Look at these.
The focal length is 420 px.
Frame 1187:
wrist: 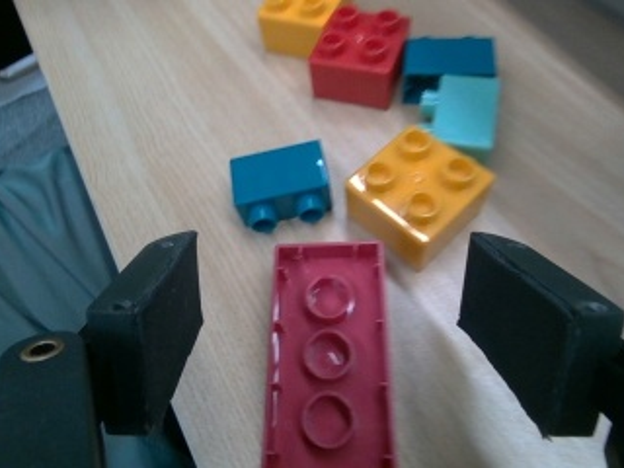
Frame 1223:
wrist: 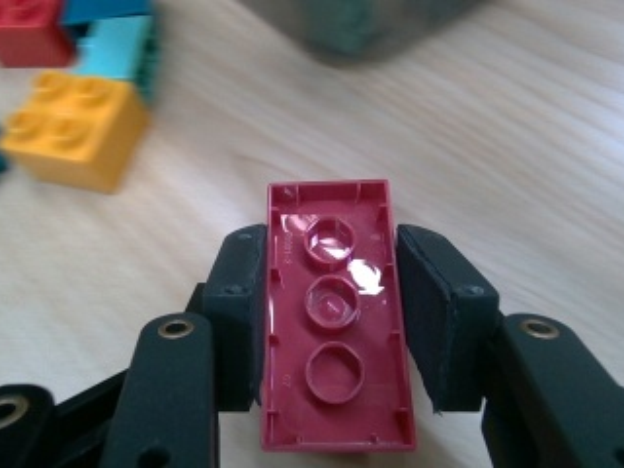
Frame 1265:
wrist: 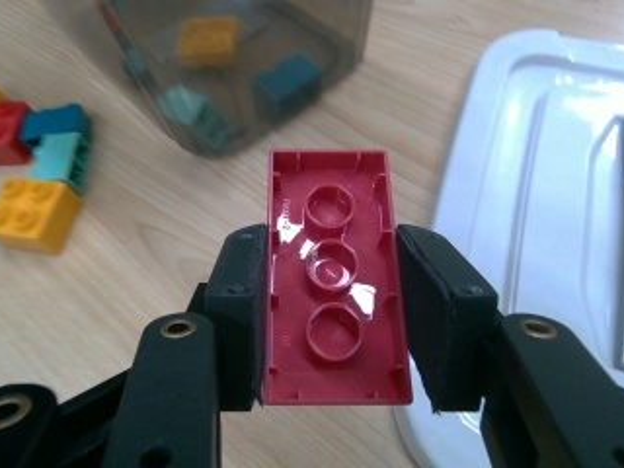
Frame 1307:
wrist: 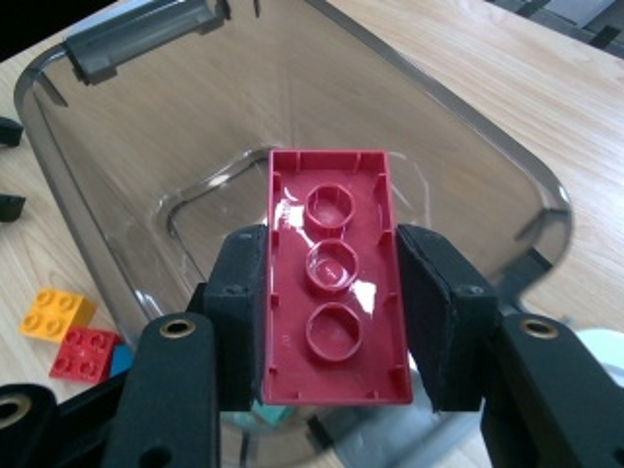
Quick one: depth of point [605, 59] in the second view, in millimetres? 149 mm
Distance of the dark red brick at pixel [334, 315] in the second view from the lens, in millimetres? 92 mm
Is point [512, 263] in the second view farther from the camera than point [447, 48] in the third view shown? no
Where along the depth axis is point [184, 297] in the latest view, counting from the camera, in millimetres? 281 mm
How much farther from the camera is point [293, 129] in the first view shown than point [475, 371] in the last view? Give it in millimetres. 93 mm
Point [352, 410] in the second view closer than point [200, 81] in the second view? yes
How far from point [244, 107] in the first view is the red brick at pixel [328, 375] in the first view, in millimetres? 116 mm
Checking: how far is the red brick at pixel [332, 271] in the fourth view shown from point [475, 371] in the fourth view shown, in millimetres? 38 mm
